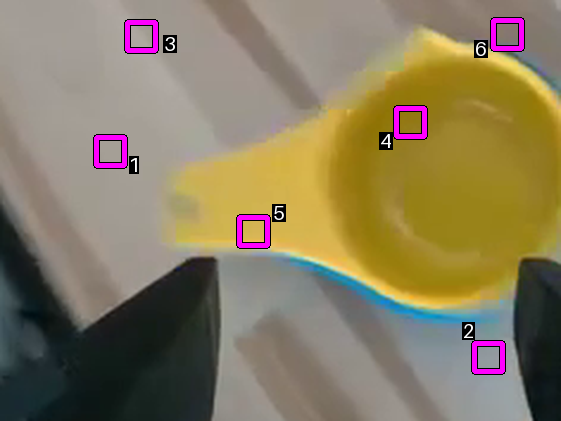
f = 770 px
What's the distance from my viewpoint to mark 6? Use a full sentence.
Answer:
From the viewpoint of this photo, mark 6 is 27.6 centimeters away.
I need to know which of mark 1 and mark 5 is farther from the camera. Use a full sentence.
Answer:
Between mark 5 and mark 1, the one that lies farther from the camera is mark 1.
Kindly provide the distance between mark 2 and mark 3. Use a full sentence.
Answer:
distance from mark 2 to mark 3 is roughly 19.1 centimeters
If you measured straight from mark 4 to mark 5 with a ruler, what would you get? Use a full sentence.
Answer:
The 3D distance between mark 4 and mark 5 comes to 6.2 centimeters.
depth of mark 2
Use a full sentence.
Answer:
The photo places mark 2 at a depth of 27.5 centimeters.
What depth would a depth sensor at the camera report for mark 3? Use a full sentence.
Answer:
Looking through the camera, mark 3 is about 32.9 centimeters away.
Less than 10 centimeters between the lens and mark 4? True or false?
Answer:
false
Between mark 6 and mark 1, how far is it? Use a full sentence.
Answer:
The actual distance between mark 1 and mark 6 is close to 16.9 centimeters.
